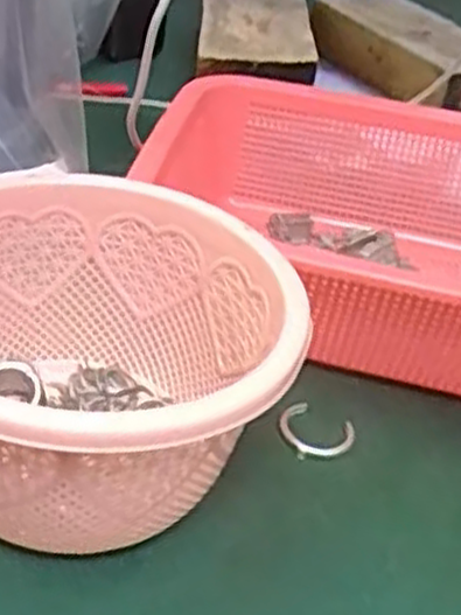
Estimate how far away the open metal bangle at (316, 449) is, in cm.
37.9
